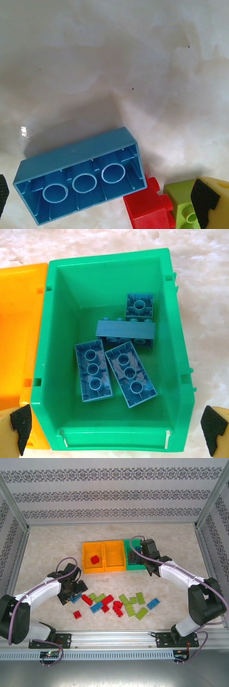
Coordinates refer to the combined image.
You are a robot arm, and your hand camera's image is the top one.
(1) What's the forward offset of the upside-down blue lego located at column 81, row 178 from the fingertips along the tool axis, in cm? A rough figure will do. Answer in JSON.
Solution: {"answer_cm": 1}
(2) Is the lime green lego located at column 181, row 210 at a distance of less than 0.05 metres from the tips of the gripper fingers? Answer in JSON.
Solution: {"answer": false}
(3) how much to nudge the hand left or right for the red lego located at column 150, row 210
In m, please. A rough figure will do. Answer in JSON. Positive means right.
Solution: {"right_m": 0.03}
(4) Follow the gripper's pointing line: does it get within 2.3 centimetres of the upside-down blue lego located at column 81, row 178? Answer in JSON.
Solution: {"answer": true}
